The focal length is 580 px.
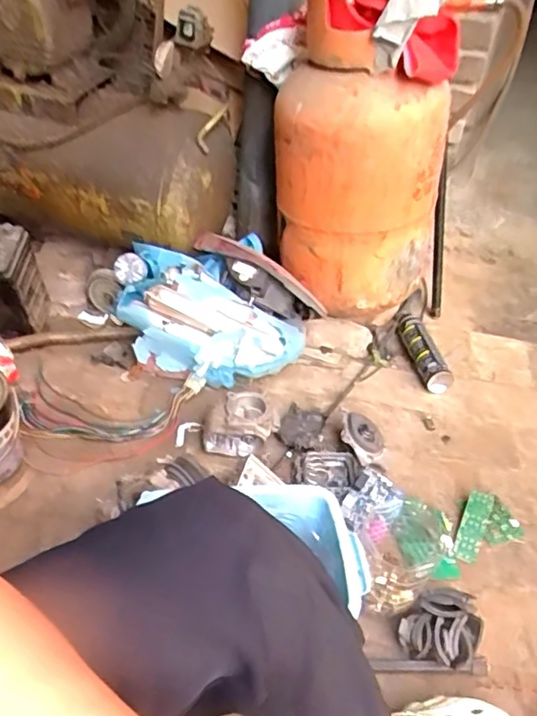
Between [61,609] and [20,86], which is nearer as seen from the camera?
[61,609]

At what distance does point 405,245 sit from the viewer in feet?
3.85

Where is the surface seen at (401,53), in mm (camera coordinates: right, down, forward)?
(207, -475, 1006)

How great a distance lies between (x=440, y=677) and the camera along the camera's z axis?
732 mm

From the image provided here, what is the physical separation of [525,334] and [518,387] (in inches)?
6.78

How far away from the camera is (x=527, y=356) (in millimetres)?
1250

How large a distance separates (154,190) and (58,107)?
246 millimetres

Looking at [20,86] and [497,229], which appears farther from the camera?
[497,229]

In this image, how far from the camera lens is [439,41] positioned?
104.4 centimetres

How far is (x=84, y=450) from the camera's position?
3.291ft

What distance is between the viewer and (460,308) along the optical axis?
4.531ft

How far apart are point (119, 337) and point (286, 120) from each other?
20.88 inches

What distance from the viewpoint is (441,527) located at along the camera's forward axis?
915 mm

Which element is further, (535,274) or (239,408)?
(535,274)

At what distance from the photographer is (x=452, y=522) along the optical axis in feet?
3.05

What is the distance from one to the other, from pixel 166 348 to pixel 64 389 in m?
0.22

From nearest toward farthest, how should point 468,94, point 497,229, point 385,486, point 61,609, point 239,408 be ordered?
point 61,609
point 385,486
point 239,408
point 468,94
point 497,229

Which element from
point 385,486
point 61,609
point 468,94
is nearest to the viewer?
point 61,609

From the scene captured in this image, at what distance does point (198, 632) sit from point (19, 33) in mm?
1155

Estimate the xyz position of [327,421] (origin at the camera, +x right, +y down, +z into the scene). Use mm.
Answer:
(103, 116, 1045)

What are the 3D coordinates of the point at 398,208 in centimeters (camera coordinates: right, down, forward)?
(23.2, -26.5, 112.1)

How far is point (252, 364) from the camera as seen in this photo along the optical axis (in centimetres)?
111.5

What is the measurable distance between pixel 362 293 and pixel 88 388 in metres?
0.58
